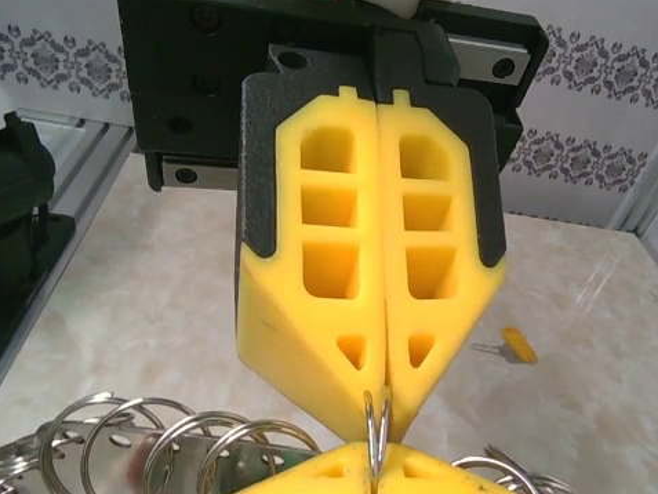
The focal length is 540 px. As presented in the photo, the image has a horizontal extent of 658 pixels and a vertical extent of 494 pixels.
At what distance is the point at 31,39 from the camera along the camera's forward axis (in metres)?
0.666

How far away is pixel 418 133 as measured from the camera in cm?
10.9

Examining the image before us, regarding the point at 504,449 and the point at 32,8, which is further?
the point at 32,8

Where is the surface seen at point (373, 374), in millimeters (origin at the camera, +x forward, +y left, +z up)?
(91, -8, -22)

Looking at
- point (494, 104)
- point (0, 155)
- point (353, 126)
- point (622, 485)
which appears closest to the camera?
point (353, 126)

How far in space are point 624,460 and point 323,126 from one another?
0.469 metres

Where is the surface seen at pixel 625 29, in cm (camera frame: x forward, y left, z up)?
(65.8, -37.2, 27.3)

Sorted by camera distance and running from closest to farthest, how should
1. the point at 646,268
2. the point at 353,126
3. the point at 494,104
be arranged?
the point at 353,126, the point at 494,104, the point at 646,268

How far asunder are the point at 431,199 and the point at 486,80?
0.192ft

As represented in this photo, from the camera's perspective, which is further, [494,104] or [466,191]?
[494,104]

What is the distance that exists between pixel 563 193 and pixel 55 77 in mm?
708

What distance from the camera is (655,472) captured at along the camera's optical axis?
43.5 cm

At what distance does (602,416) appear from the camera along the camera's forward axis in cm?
47.5

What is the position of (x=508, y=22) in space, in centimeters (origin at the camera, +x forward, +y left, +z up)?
(13.8, -4.6, 5.8)

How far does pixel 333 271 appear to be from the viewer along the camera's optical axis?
10.0 centimetres

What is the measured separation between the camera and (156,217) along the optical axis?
0.591 metres

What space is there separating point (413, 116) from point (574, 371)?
0.488m

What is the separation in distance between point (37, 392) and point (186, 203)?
273 mm

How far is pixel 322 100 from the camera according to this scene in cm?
10.8

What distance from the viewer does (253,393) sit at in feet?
1.417

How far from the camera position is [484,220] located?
105 millimetres

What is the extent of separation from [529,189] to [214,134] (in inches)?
28.96

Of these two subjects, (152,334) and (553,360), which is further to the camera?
(553,360)
